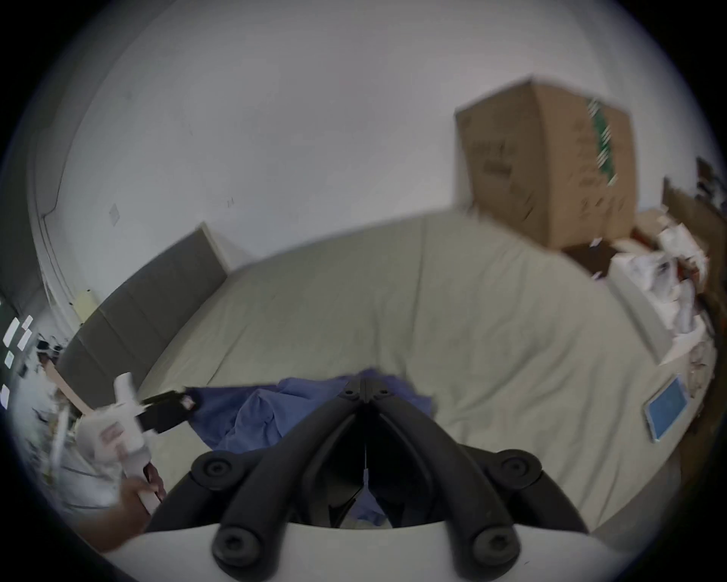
What distance is the point at (x=513, y=302) from the camera at? (Unit: m) Format: JSON
Answer: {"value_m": 0.372}
What is the depth separation between the point at (x=428, y=358) and the point at (x=298, y=218), the farther of the two? (Unit: m) Format: JSON
Answer: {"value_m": 0.718}
Tell me if the point at (x=198, y=337) is farther away than the point at (x=275, y=264). Format: JSON
Answer: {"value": false}
which is nearer, the point at (x=440, y=344) or the point at (x=298, y=199)
Format: JSON
Answer: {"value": "point at (x=440, y=344)"}
What distance separates the point at (x=198, y=337) from the point at (x=440, y=344)? (Unit: m) Format: JSON
Answer: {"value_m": 0.843}
